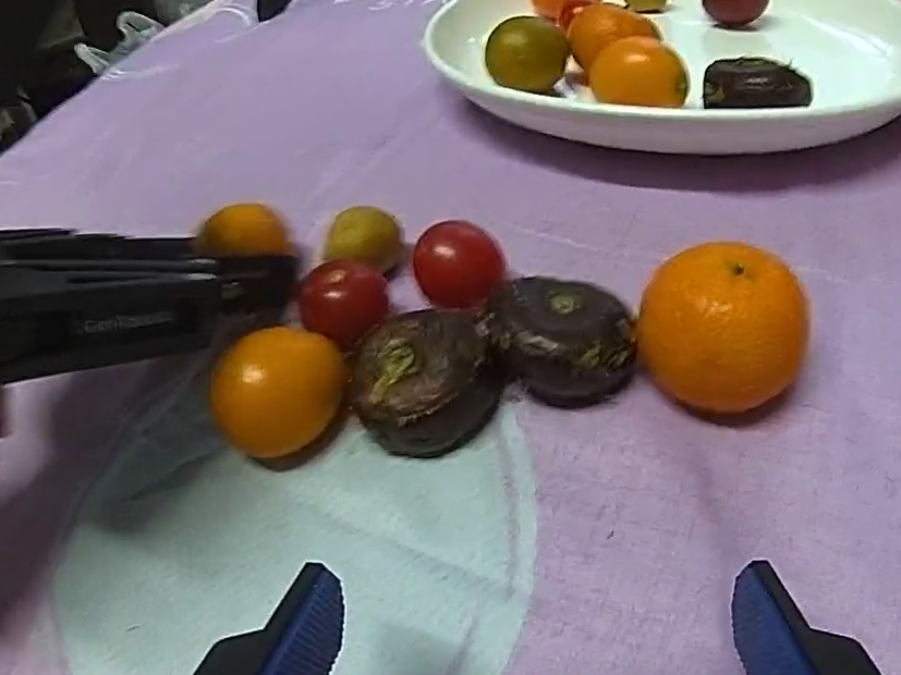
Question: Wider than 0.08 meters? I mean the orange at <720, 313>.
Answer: no

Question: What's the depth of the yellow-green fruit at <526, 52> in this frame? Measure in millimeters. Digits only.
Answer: 262

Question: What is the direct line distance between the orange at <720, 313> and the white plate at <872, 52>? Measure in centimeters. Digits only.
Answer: 24.3

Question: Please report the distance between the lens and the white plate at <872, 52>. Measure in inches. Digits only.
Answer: 11.2

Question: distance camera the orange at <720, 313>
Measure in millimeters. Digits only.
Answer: 155

